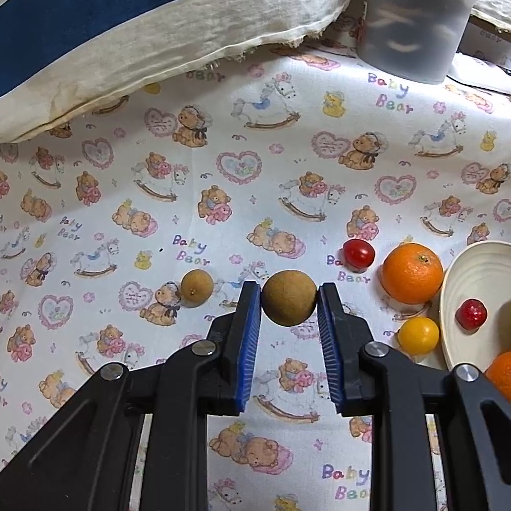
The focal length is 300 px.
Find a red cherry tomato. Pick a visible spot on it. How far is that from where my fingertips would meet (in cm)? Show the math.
Where the fingertips would meet: at (285, 291), depth ≈ 13.1 cm
Red cherry tomato: at (358, 254), depth ≈ 24.1 cm
Ahead = object depth - fingertip depth = 24.1 - 13.1 = 11.0 cm
Right of the fingertips ≈ 5.9 cm
Down from the fingertips ≈ 0.0 cm
Total distance = √(ahead² + right² + down²) = √(11.0² + 5.9² + 0.0²) = 12.5 cm
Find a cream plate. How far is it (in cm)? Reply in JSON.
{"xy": [481, 273], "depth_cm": 24.5}
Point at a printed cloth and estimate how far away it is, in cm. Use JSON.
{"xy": [99, 199], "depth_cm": 25.6}
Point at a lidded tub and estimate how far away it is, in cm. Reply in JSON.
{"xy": [419, 16], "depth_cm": 16.0}
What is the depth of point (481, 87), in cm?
21.4
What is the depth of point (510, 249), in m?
0.250
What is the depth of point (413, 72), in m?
0.190
